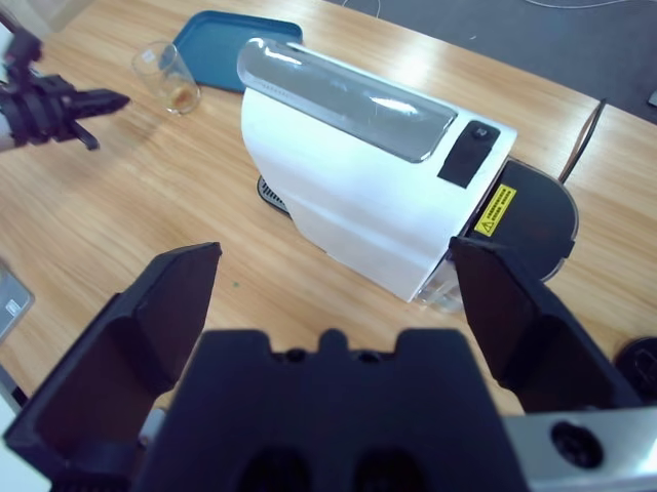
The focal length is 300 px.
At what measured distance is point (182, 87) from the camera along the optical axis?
1.571 ft

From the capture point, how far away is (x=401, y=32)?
20.65 inches

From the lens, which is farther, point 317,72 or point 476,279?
point 317,72

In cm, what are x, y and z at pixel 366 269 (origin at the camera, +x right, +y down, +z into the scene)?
(3.6, 1.1, 35.7)

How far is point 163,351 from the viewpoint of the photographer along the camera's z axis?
3.17 inches

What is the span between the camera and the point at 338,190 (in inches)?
9.26

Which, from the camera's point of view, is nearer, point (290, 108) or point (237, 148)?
point (290, 108)

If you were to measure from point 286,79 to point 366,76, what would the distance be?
0.059 metres

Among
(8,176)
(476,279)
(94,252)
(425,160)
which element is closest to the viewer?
(476,279)

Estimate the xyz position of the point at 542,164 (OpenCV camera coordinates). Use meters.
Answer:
(0.287, -0.133, 0.421)

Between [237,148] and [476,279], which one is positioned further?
[237,148]

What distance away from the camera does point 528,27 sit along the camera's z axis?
148.9 cm

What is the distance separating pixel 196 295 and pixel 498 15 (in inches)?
82.68

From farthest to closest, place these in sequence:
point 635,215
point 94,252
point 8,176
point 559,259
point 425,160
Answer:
point 8,176, point 94,252, point 635,215, point 559,259, point 425,160

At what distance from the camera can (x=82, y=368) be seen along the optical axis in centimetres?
6.0

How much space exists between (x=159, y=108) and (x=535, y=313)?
636 millimetres

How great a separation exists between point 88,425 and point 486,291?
0.346ft

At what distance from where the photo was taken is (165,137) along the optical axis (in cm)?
50.2

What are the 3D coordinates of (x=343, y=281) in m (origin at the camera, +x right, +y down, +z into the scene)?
(0.009, 0.028, 0.397)

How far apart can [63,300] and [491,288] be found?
550mm

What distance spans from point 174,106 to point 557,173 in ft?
1.943

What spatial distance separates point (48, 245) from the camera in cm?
45.8

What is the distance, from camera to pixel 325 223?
30.5cm
